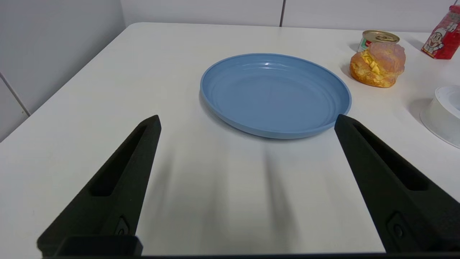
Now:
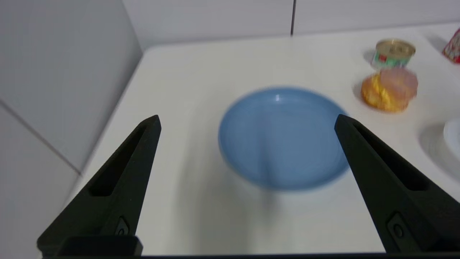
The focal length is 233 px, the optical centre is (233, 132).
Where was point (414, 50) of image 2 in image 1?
[398, 39]
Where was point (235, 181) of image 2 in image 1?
[215, 130]
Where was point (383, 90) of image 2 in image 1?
[373, 62]
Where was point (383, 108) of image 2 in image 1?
[371, 82]
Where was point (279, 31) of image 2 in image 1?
[268, 21]
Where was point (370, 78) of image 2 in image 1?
[359, 54]
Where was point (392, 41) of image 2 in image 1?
[377, 32]
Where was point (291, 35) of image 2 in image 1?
[280, 26]
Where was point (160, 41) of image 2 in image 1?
[147, 18]
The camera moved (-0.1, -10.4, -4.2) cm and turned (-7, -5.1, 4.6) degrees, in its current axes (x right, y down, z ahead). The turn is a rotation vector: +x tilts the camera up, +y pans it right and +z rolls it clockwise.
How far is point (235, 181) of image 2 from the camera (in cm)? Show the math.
Match in image 1: (215, 130)
Lens distortion: small
Corrected for the turn = (215, 130) rotated by (7, 5.1, -4.6) degrees = (234, 102)
Disparity in y = 102 - 181 = -79 px
Pixels from centre = 102 - 132 = -30 px
Depth = (focal length · move down - pixels from centre · move ahead) / disparity = (233 · (-10.4) - (-30) · (-4.2)) / (-79) = (-2423.2 - 126) / (-79) = -2549.2 / (-79) = 32.3 cm
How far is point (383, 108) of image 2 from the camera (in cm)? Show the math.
Match in image 1: (371, 82)
Lens distortion: small
Corrected for the turn = (371, 82) rotated by (7, 5.1, -4.6) degrees = (401, 34)
Disparity in y = 34 - 108 = -74 px
Pixels from centre = 34 - 132 = -98 px
Depth = (focal length · move down - pixels from centre · move ahead) / disparity = (233 · (-10.4) - (-98) · (-4.2)) / (-74) = (-2423.2 - 411.6) / (-74) = -2834.8 / (-74) = 38.3 cm
